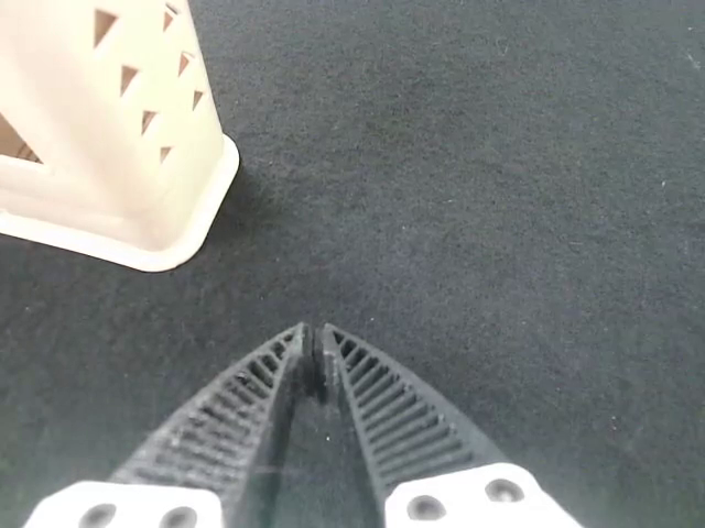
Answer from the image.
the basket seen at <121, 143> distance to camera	13.8 cm
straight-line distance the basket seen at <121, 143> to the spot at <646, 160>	20.2 cm
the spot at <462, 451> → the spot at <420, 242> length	11.1 cm
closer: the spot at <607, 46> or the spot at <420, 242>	the spot at <420, 242>
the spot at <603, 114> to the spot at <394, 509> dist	20.9 cm
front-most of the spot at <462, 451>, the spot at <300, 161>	the spot at <462, 451>
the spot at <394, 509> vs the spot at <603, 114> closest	the spot at <394, 509>
